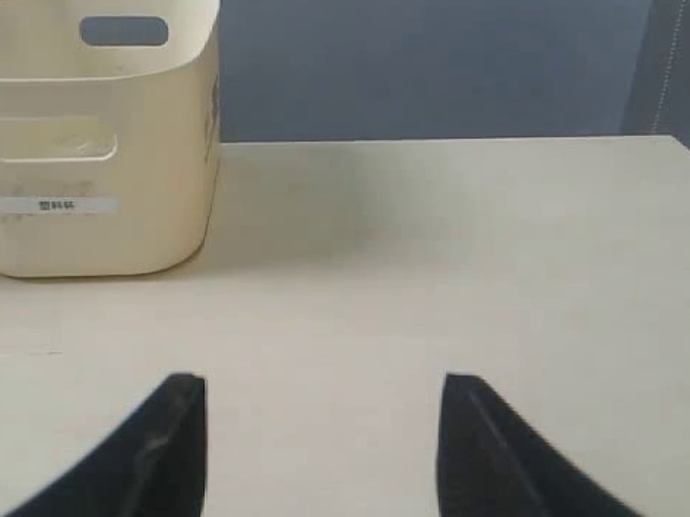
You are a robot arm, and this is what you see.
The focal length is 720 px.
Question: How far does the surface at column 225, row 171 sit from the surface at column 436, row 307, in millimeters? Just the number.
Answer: 253

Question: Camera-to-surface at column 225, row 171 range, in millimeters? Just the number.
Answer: 623

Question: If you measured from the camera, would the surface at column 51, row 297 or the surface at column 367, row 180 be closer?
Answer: surface at column 51, row 297

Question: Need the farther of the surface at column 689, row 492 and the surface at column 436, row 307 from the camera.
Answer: surface at column 436, row 307

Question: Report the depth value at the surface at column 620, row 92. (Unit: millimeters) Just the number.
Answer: 982

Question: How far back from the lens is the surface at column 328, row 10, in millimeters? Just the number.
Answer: 888

